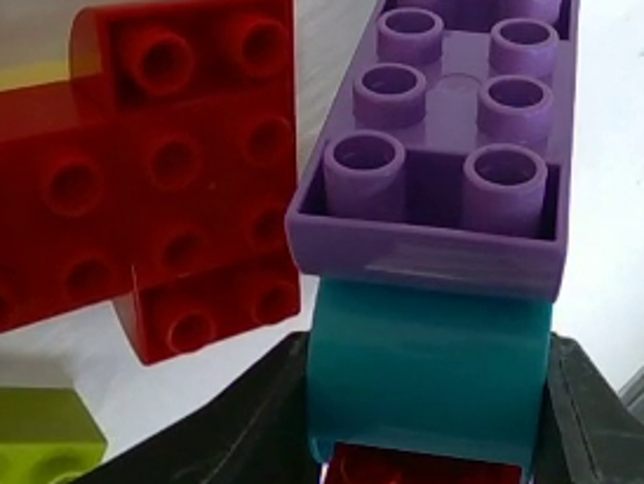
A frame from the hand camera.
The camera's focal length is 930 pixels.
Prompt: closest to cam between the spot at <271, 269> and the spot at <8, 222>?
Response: the spot at <8, 222>

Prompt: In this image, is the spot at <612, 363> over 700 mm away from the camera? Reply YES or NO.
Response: NO

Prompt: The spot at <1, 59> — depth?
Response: 160 mm

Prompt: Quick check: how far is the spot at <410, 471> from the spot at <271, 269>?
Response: 49 mm

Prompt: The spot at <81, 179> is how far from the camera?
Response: 144 mm

